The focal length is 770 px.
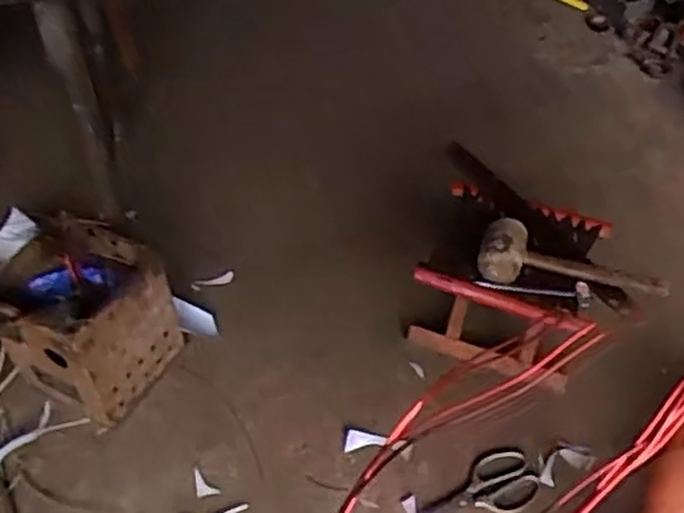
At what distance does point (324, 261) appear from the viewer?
1487 mm

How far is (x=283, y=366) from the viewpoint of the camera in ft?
4.27

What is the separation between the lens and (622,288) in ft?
3.77

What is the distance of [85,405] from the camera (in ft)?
4.03

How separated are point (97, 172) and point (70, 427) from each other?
19.93 inches

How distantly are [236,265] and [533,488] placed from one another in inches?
28.39

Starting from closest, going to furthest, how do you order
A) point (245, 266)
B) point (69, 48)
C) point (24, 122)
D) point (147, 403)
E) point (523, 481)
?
point (69, 48) → point (523, 481) → point (147, 403) → point (245, 266) → point (24, 122)

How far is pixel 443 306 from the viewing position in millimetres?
1449

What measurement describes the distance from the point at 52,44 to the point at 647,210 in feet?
3.81

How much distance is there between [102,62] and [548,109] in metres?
0.98

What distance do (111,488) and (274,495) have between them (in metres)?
0.24

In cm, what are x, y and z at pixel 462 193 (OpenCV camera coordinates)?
(20.5, -10.7, 130.6)

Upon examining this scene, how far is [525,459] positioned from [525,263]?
302mm

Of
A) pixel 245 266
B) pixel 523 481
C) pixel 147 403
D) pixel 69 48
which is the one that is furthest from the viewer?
pixel 245 266

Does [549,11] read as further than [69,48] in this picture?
Yes

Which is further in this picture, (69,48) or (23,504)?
(23,504)

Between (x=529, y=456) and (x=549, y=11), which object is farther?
(x=549, y=11)

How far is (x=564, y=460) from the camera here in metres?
1.17

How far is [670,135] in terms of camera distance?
161.2cm

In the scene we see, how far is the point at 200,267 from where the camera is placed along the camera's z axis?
1.47 metres

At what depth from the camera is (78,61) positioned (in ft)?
3.48

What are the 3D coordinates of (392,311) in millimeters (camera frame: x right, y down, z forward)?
(95, 104, 1459)

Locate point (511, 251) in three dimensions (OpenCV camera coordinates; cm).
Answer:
(25.8, -0.7, 116.4)
